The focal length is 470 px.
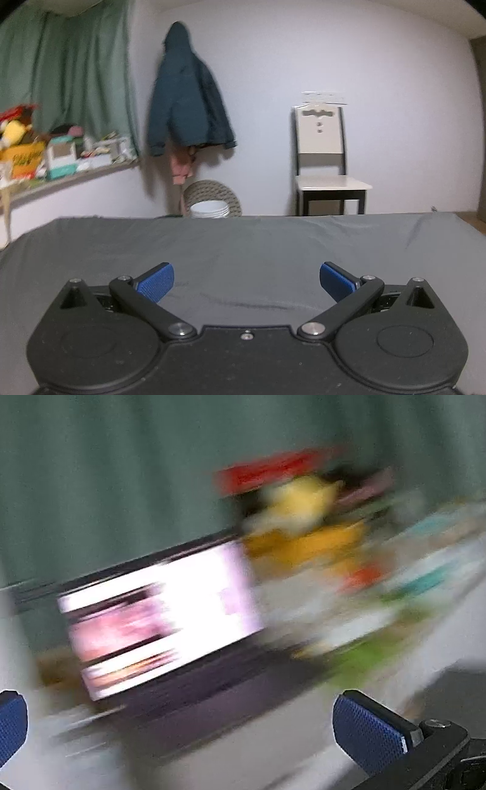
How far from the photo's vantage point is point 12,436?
0.949 m

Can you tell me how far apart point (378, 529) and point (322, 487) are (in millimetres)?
250

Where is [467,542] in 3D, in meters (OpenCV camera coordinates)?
(0.747, -0.156, 1.432)

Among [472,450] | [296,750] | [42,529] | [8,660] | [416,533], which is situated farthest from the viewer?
[472,450]

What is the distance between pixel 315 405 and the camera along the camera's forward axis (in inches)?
65.97

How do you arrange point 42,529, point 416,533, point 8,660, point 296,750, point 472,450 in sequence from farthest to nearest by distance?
point 472,450 > point 416,533 > point 42,529 > point 296,750 > point 8,660

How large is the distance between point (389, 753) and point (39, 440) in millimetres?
1093

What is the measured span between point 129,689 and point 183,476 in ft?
2.505

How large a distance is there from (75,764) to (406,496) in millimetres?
1550

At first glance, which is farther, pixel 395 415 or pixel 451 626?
pixel 395 415

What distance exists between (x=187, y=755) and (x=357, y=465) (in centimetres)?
148.1

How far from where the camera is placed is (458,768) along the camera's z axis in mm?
90

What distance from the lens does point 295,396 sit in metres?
1.597

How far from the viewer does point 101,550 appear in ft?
3.605

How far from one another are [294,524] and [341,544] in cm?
14.3

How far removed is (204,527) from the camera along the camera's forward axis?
1.300 metres

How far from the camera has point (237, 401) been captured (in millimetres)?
1413

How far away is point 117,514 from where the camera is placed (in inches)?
44.41

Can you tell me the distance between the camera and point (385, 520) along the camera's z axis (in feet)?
5.247

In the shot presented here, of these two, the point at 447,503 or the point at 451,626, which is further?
the point at 447,503

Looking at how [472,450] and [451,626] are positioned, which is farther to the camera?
[472,450]

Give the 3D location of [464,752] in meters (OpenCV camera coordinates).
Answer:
(0.049, 0.034, 0.090)

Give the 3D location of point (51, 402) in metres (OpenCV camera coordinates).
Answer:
(-0.449, -0.459, 1.003)
